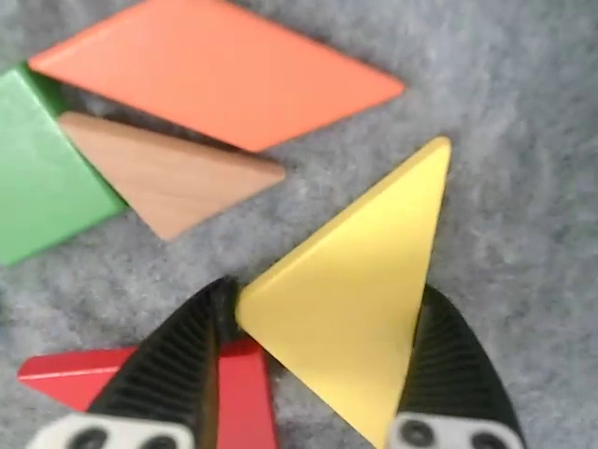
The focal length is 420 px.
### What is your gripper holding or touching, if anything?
The gripper has a yellow triangular block between its fingers.

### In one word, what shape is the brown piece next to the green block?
Triangle

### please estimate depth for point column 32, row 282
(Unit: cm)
I'd estimate 11.4 cm.

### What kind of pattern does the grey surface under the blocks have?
Mottled, speckled grey

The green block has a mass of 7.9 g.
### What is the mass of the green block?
7.9 g

